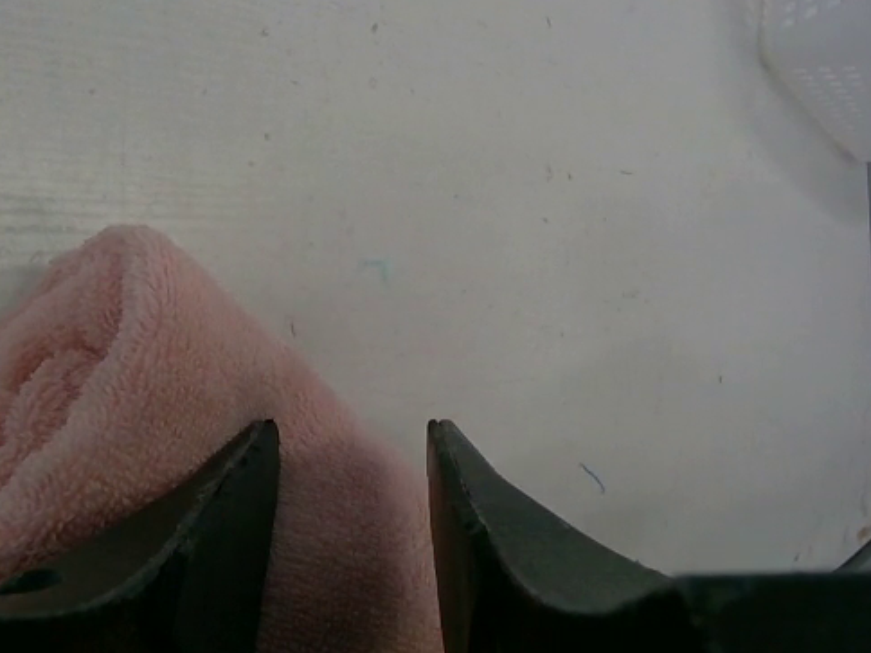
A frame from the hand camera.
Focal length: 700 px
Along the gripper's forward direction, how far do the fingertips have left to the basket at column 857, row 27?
The basket at column 857, row 27: 30.1 cm.
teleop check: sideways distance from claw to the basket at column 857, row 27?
I'd say 27.4 cm right.
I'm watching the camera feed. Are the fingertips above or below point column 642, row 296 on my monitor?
In the picture, the fingertips are below point column 642, row 296.
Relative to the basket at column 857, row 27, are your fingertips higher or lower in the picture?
In the picture, the fingertips appear lower than the basket at column 857, row 27.
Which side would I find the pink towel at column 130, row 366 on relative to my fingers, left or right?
Left.
